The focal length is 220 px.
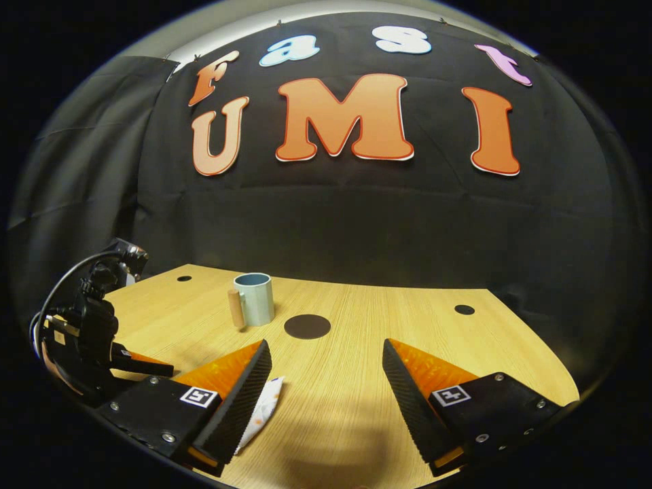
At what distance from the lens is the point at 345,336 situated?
36.5cm

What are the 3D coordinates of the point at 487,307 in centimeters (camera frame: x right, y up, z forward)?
(40.1, -17.2, 40.8)

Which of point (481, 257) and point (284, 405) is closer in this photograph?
point (284, 405)

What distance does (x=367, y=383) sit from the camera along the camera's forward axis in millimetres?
241

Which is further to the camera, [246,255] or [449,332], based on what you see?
[246,255]

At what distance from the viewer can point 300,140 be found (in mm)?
502

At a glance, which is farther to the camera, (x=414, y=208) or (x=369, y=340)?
(x=414, y=208)

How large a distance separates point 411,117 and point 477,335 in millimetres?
554

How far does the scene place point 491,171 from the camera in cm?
38.4

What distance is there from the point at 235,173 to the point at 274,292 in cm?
41.7

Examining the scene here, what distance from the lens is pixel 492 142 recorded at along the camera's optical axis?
1.159 feet

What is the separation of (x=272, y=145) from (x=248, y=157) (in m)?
0.088

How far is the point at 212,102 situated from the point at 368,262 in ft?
2.702

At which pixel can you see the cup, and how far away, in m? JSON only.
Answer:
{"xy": [254, 298], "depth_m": 0.377}

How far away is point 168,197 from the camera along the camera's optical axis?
0.688m

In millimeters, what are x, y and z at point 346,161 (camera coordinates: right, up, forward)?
(50, 228, 490)

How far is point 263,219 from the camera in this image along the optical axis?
2.023 feet

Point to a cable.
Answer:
[64,278]

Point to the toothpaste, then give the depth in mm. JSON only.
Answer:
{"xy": [263, 407], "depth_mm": 180}

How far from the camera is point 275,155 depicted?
0.538 metres
